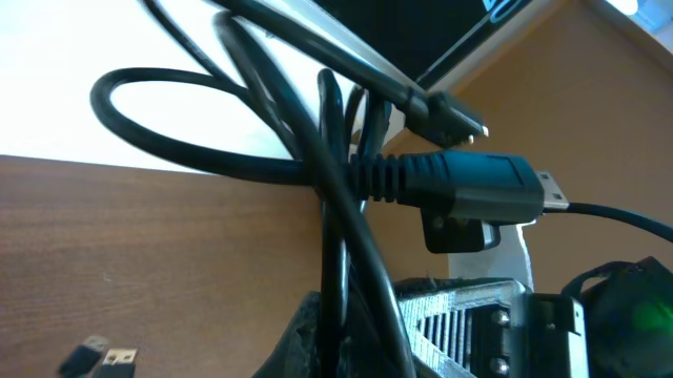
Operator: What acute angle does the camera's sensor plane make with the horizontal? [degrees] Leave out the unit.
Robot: 64
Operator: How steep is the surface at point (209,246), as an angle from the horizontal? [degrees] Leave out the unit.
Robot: 0
